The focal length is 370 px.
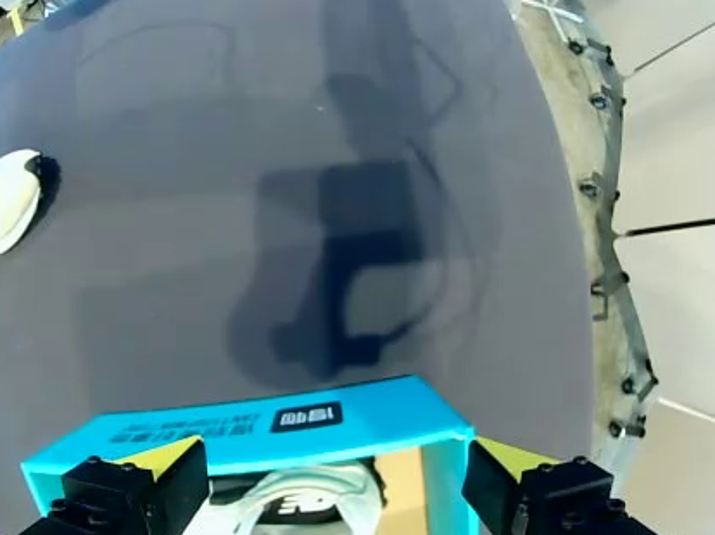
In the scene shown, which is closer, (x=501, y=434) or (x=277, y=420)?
(x=277, y=420)

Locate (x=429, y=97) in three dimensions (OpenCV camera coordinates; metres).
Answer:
(0.081, -0.191, 0.372)

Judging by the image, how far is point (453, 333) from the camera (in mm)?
358

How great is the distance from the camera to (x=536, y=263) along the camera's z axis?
37.3 centimetres

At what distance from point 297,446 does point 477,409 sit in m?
0.221

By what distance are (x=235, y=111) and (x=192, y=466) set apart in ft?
1.176

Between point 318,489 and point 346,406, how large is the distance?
74 millimetres

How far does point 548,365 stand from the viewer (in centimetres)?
36.8

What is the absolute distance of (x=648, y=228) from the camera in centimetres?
94.2

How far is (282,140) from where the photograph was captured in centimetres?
35.4

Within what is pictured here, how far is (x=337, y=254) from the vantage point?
0.352m

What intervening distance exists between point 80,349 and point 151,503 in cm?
37.3

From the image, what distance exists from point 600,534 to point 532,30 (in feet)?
6.042

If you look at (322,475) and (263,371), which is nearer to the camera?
(322,475)

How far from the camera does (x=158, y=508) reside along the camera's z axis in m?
0.062

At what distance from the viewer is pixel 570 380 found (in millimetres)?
370

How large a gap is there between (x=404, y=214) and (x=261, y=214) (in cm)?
14.1

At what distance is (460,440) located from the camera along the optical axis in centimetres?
22.2

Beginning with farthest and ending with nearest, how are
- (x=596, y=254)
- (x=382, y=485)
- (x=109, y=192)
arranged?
1. (x=596, y=254)
2. (x=109, y=192)
3. (x=382, y=485)

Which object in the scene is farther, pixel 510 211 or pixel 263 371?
pixel 510 211

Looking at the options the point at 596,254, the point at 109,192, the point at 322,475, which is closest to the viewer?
the point at 322,475

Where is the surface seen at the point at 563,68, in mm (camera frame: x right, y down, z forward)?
(925, -916, 1270)

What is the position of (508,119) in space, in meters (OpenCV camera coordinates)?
(0.178, -0.177, 0.380)
